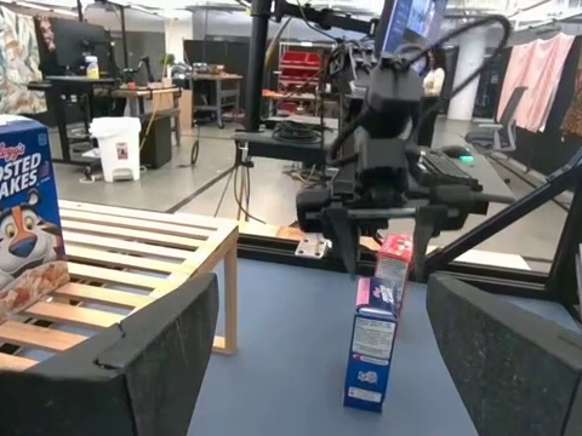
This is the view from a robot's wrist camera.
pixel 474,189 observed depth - 40 in
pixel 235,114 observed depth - 240 in
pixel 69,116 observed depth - 174 in
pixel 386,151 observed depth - 15 in
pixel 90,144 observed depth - 172 in
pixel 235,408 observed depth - 16 in
